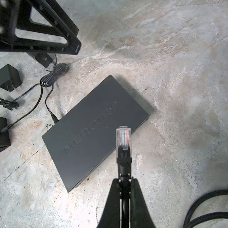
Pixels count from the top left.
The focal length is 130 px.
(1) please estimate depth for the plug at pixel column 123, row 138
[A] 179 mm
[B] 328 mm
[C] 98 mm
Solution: [C] 98 mm
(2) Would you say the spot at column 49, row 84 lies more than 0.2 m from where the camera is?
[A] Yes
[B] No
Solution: [A] Yes
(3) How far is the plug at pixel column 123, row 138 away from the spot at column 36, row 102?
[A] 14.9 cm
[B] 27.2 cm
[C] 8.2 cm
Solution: [B] 27.2 cm
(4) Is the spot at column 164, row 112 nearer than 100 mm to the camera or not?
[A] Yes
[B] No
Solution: [B] No
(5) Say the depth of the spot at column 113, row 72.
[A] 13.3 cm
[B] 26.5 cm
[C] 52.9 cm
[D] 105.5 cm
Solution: [B] 26.5 cm
